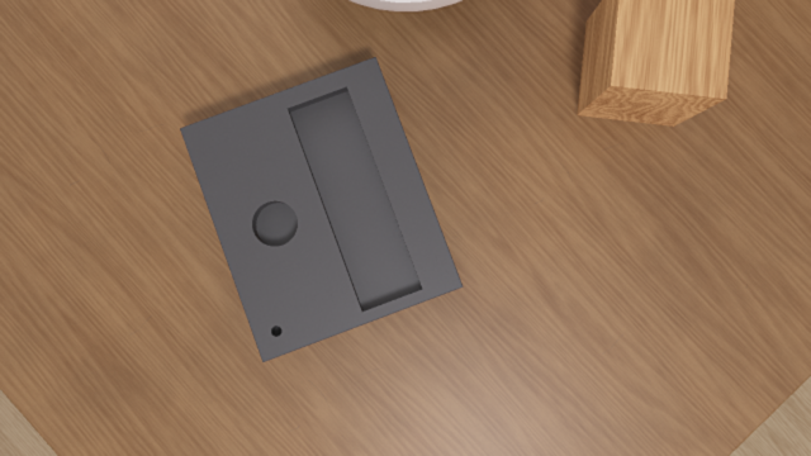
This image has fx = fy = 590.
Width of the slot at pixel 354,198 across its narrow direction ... 3.0 cm
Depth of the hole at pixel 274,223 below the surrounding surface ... 0.8 cm
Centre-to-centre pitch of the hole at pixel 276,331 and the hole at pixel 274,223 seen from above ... 4.9 cm
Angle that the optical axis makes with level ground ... 86°
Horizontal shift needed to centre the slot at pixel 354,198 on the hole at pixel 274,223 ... 3.9 cm
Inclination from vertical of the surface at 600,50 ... 0°
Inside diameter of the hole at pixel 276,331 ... 0.5 cm
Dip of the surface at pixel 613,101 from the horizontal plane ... 90°
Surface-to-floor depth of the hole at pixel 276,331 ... 0.8 cm
